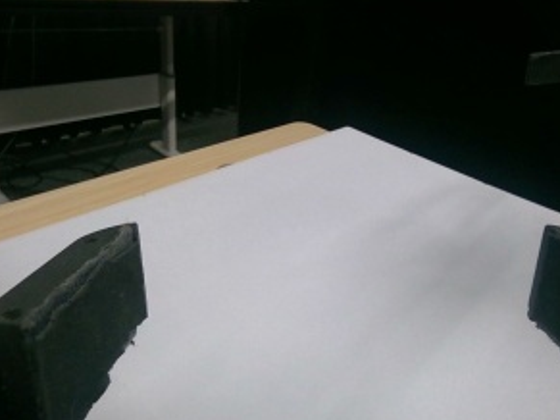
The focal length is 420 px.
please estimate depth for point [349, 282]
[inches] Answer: ~15.3 in.
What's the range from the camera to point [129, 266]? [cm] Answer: ~8.4 cm.
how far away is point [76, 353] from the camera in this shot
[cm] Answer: ~6.7 cm.
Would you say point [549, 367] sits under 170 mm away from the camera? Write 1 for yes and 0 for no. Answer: 0
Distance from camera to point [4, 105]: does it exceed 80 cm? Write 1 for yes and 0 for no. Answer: 1
